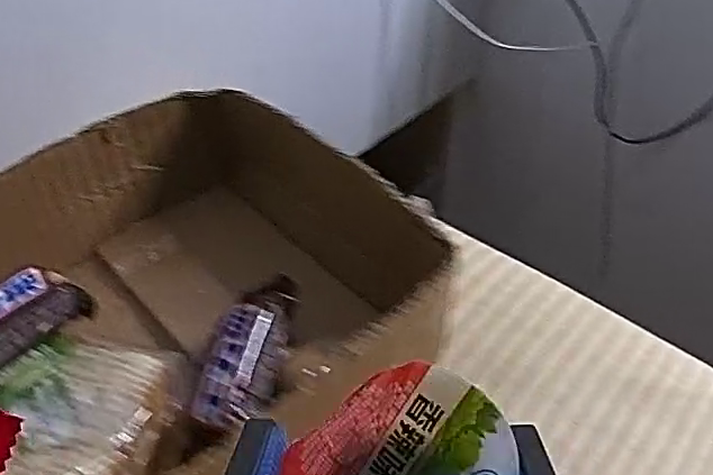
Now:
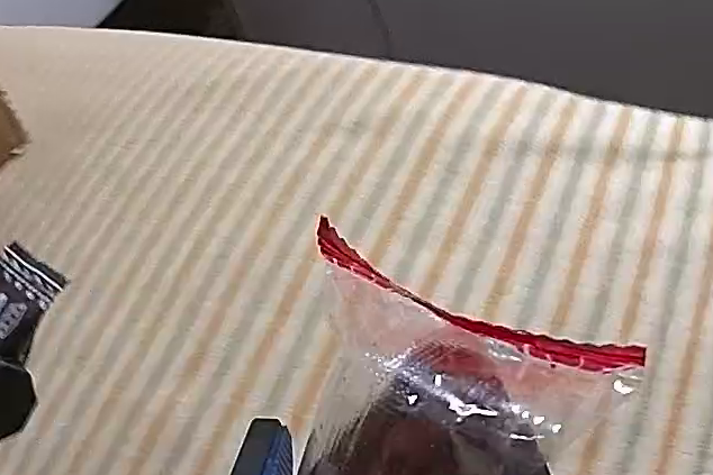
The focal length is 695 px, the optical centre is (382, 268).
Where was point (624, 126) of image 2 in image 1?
out of view
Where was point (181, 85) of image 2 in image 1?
[618, 374]
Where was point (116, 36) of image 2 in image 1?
[524, 273]
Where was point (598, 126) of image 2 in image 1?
out of view
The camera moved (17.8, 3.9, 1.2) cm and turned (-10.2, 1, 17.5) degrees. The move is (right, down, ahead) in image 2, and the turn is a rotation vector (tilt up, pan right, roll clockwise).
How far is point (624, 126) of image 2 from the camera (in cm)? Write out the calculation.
Match in image 1: out of view, so can't triangulate
Depth ≈ 21.9 cm
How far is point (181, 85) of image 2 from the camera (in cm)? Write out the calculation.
Match in image 1: (618, 374)
Lens distortion: too large to triangulate
Depth ≈ 26.9 cm
